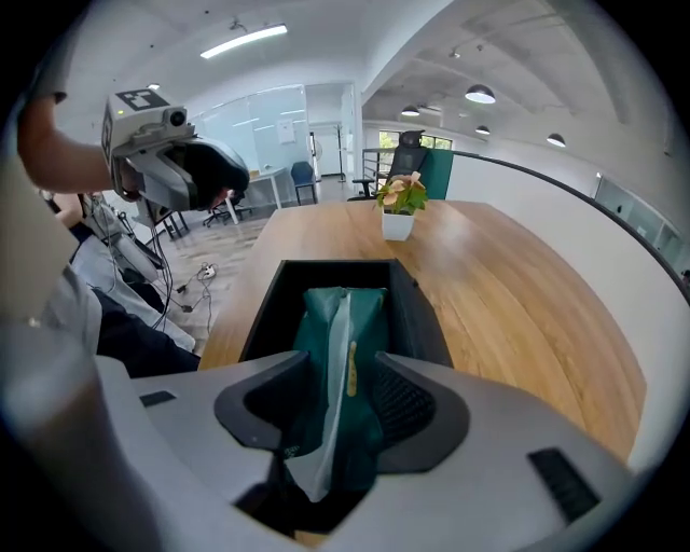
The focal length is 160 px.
Subtracting the depth of the tissues @ (361, 322) from that of point (323, 174) gives four hundred sixty centimetres.
Comparing the box @ (265, 306) with point (279, 252), the nearer to the camera is the box @ (265, 306).
The estimated depth of point (230, 252) from the camera is one hundred ninety-three centimetres.
The image puts point (261, 171) at a depth of two hundred forty-four centimetres.
Checking point (278, 248) against point (405, 133), the farther from the camera turns out to be point (405, 133).
